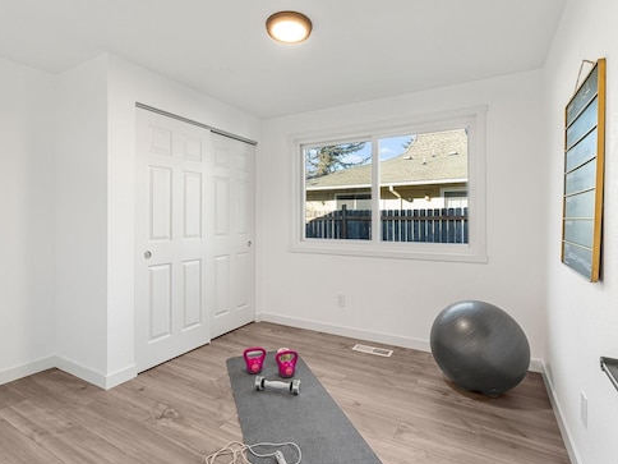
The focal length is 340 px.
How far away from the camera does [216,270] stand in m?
3.47

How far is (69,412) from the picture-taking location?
2144 mm

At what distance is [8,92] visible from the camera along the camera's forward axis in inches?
97.4

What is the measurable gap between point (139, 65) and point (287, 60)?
3.78ft

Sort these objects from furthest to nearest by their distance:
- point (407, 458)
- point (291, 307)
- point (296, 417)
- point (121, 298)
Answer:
point (291, 307), point (121, 298), point (296, 417), point (407, 458)

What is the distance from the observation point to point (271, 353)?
3.13m

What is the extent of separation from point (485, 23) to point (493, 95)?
3.04 feet

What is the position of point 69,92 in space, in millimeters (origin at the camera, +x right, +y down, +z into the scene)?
(-1904, -1107, 2632)

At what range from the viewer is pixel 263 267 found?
4.08 m

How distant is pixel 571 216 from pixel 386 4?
1487 mm

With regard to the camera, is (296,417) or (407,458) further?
(296,417)

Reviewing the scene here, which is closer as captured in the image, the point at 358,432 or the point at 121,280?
the point at 358,432

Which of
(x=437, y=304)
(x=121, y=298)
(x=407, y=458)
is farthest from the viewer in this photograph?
(x=437, y=304)

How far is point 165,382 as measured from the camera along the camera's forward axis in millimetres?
2552

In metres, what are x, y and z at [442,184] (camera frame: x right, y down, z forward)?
(1.24, -0.45, 3.22)

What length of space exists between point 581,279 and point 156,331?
2.86 metres

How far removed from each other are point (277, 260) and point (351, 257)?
0.92m

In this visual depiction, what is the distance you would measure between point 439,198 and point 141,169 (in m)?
2.63

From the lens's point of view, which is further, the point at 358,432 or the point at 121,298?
the point at 121,298

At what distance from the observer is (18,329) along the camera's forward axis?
259cm

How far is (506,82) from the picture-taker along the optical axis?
282 centimetres

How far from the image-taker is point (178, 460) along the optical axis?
175cm

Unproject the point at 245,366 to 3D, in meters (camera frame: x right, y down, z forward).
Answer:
(-0.53, 1.10, 2.84)
